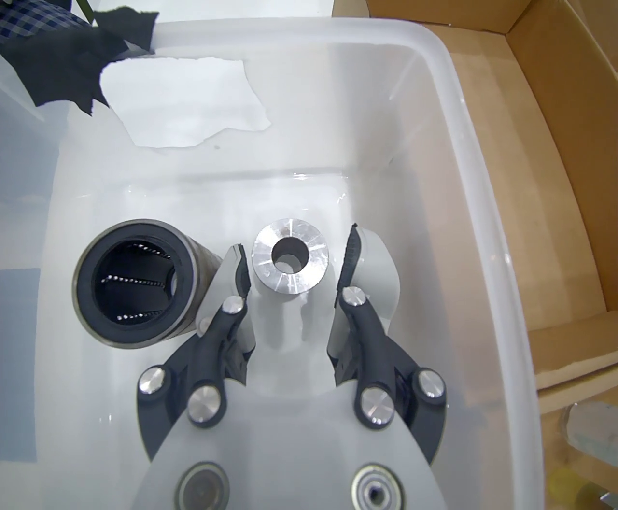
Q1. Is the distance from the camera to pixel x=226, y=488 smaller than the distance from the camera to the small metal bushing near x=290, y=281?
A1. yes

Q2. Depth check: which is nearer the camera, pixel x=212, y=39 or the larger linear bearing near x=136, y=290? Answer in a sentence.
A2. That's pixel x=212, y=39.

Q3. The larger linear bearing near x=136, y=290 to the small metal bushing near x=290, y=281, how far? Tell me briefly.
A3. ~7.6 centimetres

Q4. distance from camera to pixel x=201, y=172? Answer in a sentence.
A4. It's roughly 16.7 centimetres from the lens.

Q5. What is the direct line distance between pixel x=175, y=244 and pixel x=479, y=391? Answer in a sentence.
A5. I'd say 12.2 centimetres.

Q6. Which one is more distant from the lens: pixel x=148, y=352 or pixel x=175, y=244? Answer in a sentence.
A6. Pixel x=148, y=352 is deeper.

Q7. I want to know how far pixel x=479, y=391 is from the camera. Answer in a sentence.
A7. I'd say 7.1 centimetres.

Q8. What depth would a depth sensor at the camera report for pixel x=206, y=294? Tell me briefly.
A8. Roughly 9.5 centimetres from the viewpoint.

